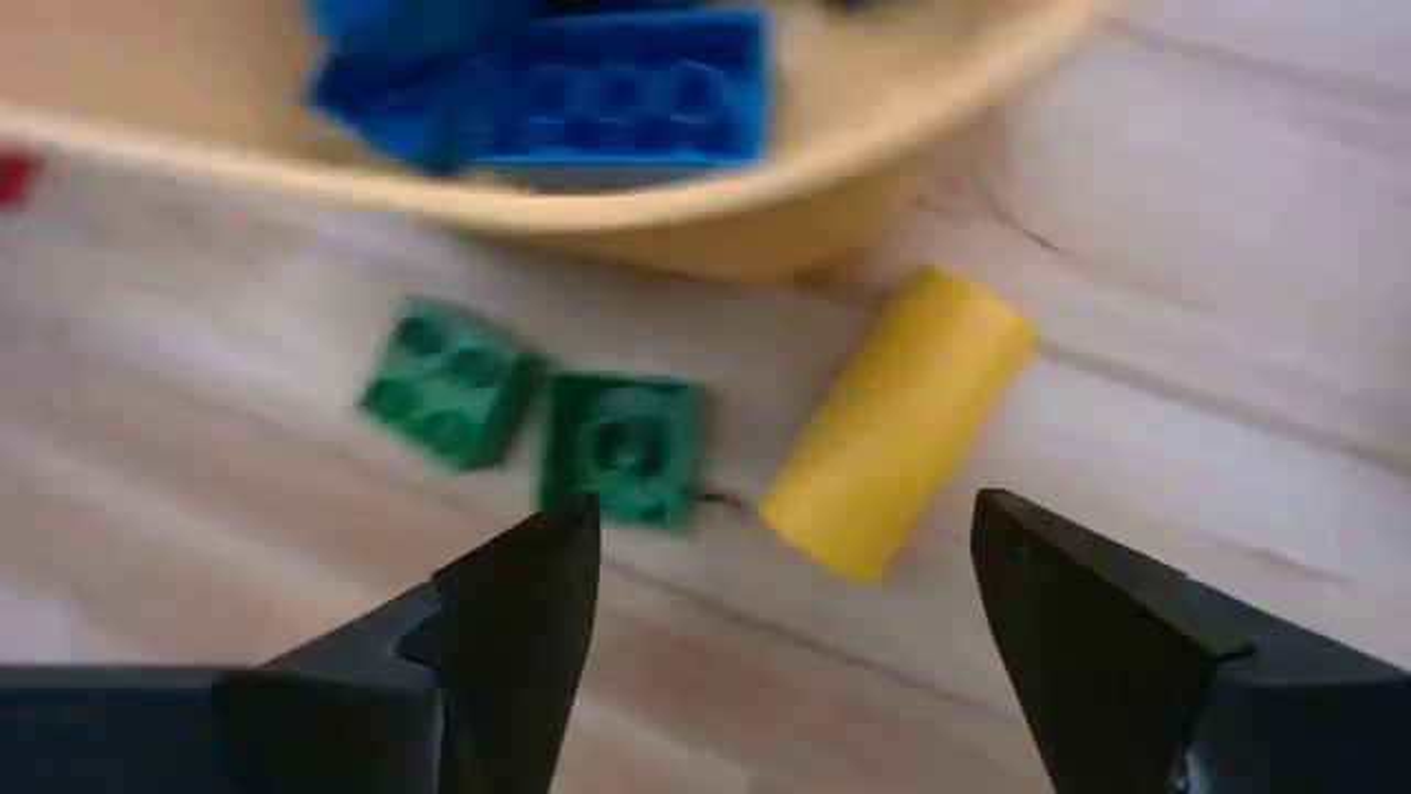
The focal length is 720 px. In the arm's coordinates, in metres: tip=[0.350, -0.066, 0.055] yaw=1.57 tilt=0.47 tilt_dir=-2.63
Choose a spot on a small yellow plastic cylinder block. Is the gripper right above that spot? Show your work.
Small yellow plastic cylinder block: pixel (900, 422)
Going straight down, the gripper lands at: (811, 504)
Offset right in the image: about 0.017 m
Offset up in the image: about 0.016 m
Image right, in the arm's axes = (cos(yaw), sin(yaw)) = (cos(1.57), sin(1.57)) = (0.001, 1.000)
Image up, in the arm's axes = (-sin(yaw), cos(yaw)) = (-1.000, 0.001)
Move = offset right * image right + offset up * image up = 0.017 * (0.001, 1.000) + 0.016 * (-1.000, 0.001) = (-0.016, 0.017) m
New position = tip + move = (0.350, -0.066) + (-0.016, 0.017) = (0.334, -0.049) m
Distance to move = sqrt((-0.016)^2 + 0.017^2) = 0.023 m
Lined up (within 0.02 m)? 0.023 >= 0.02, so no
